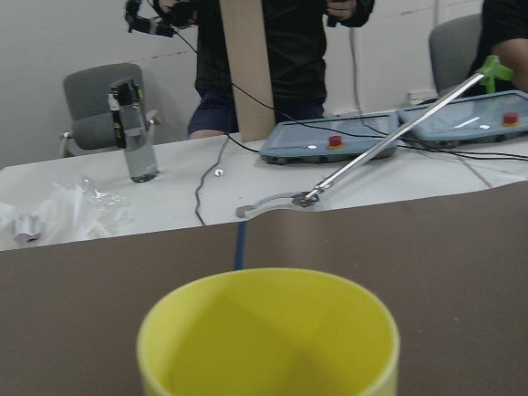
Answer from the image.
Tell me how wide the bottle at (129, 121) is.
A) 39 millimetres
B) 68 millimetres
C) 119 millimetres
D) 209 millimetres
B) 68 millimetres
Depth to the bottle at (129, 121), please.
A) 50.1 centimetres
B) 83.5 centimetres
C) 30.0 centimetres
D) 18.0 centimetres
B) 83.5 centimetres
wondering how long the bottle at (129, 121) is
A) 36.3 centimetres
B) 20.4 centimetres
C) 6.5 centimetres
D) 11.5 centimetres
B) 20.4 centimetres
